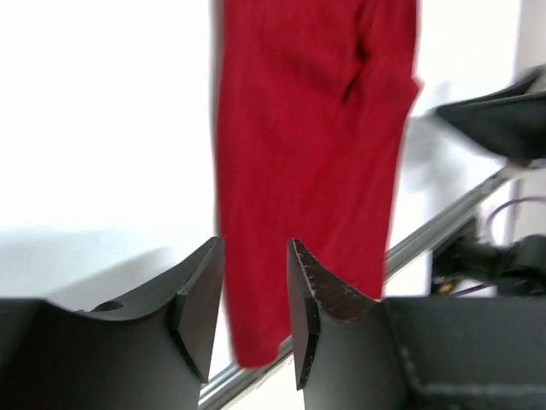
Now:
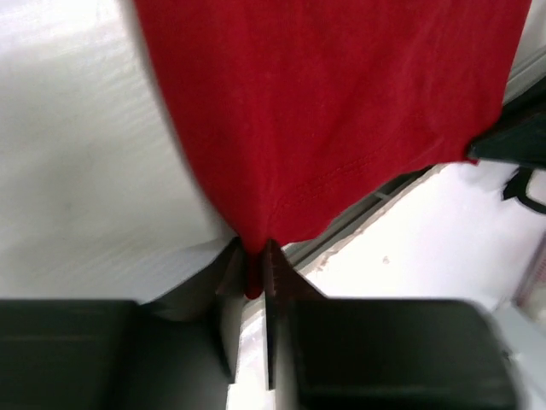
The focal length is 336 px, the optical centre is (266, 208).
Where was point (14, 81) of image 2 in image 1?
[176, 260]
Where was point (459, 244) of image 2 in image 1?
hidden
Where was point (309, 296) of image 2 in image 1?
on the gripper
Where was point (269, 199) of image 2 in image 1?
[261, 316]
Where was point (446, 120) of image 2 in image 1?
[358, 274]
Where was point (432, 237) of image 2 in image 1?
hidden
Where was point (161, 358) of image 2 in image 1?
on the gripper
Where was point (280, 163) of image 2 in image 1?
[268, 297]
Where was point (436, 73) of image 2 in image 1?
[347, 250]
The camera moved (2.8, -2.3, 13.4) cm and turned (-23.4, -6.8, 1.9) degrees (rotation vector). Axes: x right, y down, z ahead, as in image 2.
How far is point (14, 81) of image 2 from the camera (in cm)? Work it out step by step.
In image 1: (176, 260)
Lens distortion: small
With the camera's turn undone = (176, 260) rotated by (23.4, 6.8, -1.9) degrees = (216, 123)
Shift in x = 216 − 14 = 202 px
Pixels from centre = 216 − 266 = -50 px
Depth = (focal length × move right − pixels from centre × move ahead) ÷ shift = (336 × 2.8 − (-50) × 13.4) ÷ 202 = (940.8 − (-670)) ÷ 202 = 1610.8 ÷ 202 = 8.0 cm
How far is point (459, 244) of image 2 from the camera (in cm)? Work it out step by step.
In image 1: hidden, so can't triangulate
Estimated depth ≈ 33.5 cm
